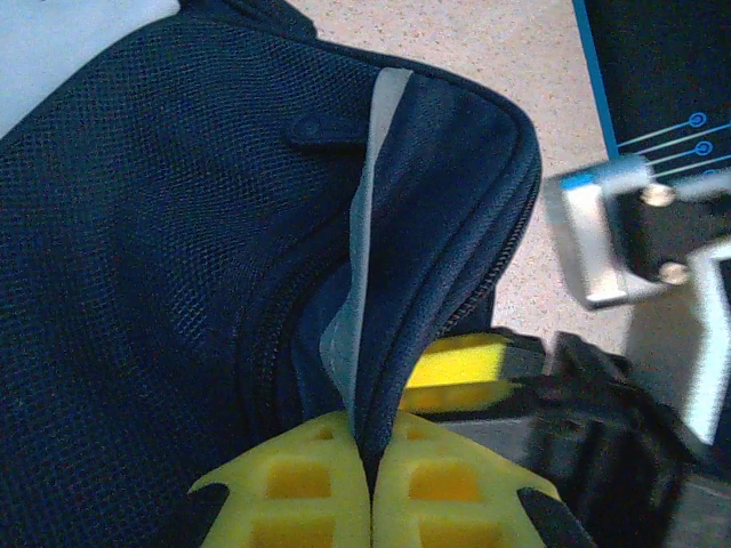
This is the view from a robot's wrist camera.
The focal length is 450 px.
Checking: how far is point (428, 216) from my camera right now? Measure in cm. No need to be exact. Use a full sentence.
Point (428, 216) is at a depth of 10 cm.
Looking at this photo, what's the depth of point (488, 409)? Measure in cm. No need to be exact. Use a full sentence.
Point (488, 409) lies at roughly 11 cm from the camera.
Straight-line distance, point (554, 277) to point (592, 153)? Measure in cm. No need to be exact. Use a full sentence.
Point (554, 277) and point (592, 153) sit about 20 cm from each other.
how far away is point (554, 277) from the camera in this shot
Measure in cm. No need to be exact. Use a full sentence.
The z-distance from the camera to point (554, 277) is 48 cm.
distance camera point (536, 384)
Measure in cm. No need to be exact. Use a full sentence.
Seen from the camera, point (536, 384) lies at a depth of 12 cm.
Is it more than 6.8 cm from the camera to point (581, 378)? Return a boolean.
True
